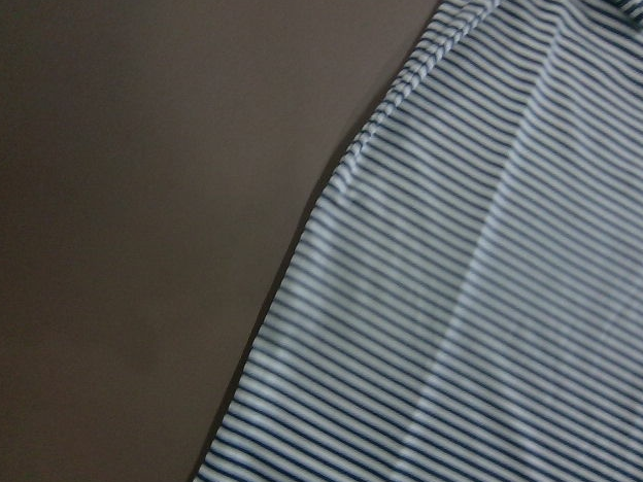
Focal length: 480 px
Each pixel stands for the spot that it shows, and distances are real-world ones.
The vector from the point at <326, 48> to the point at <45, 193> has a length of 13.8 centimetres.
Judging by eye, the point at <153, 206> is 20.8 centimetres from the camera.
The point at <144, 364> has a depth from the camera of 20.4 centimetres.
